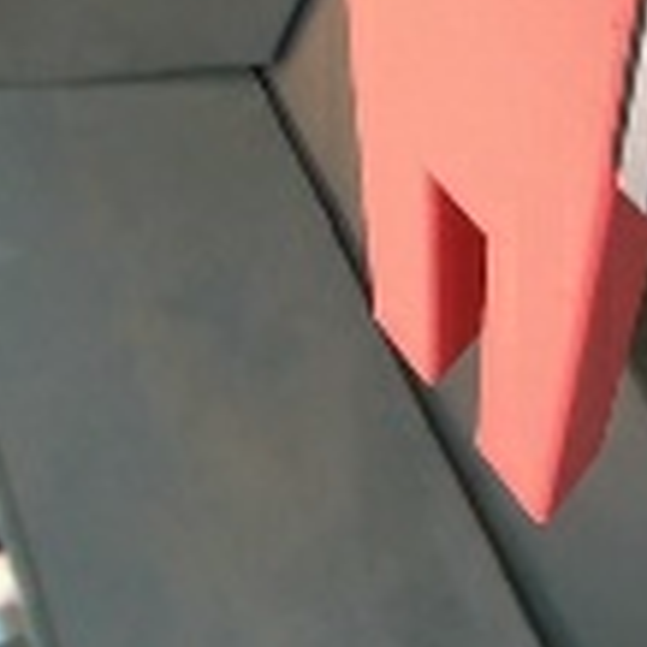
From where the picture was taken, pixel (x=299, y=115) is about 54.9 centimeters away.
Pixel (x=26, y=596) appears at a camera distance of 50.6 centimeters.
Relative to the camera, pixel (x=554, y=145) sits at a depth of 13.7 centimeters.
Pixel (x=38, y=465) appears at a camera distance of 52.1 centimeters.
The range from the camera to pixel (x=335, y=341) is 50.7 centimeters.
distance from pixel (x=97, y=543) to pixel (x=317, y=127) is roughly 20.2 centimeters
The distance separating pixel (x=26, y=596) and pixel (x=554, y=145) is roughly 42.8 centimeters.
